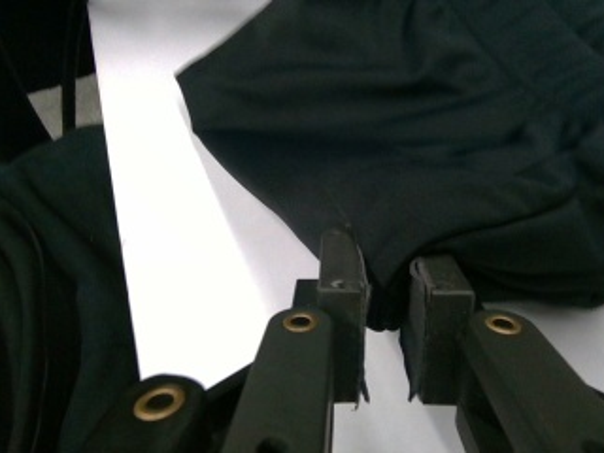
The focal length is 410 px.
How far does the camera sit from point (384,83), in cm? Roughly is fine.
Roughly 18 centimeters.
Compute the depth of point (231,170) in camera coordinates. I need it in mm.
About 185 millimeters from the camera.
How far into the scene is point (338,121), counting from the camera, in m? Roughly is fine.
That's 0.18 meters.
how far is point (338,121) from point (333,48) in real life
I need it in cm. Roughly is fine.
The distance is about 5 centimeters.
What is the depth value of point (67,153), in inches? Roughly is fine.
Roughly 13 inches.
